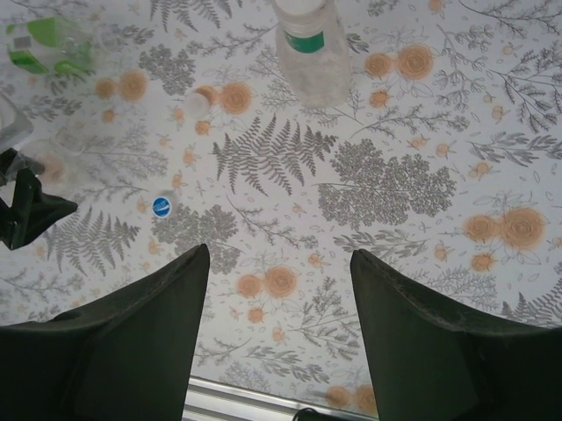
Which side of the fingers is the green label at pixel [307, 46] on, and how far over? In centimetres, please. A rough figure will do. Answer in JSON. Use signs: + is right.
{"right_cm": 2}

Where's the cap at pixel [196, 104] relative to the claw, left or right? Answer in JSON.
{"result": "left"}

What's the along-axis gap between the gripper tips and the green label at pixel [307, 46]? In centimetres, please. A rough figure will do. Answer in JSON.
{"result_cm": 18}

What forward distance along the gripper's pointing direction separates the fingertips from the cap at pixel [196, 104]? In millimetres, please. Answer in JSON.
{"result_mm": 299}

